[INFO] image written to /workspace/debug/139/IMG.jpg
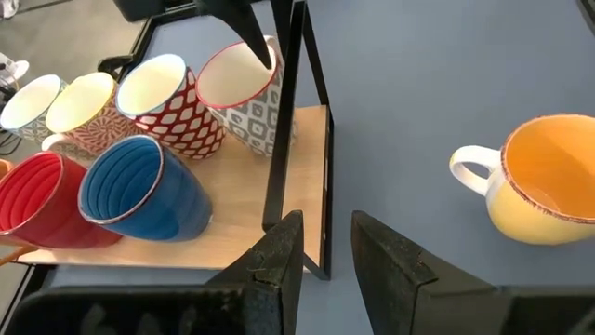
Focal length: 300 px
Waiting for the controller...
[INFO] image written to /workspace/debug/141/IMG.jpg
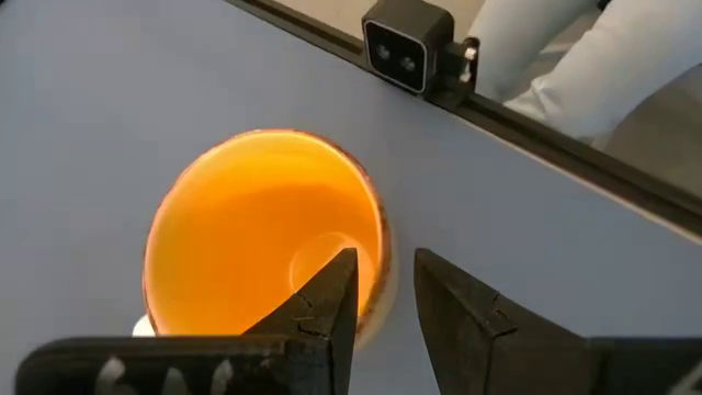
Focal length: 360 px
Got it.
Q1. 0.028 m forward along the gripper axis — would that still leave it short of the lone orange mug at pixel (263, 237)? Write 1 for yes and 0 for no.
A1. 1

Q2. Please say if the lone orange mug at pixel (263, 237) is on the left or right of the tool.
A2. Left

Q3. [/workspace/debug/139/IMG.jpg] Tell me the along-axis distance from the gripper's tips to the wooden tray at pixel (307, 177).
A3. 0.212 m

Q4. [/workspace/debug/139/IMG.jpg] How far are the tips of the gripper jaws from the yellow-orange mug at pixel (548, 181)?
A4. 0.274 m

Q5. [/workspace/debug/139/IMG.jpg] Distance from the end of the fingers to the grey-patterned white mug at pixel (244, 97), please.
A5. 0.196 m

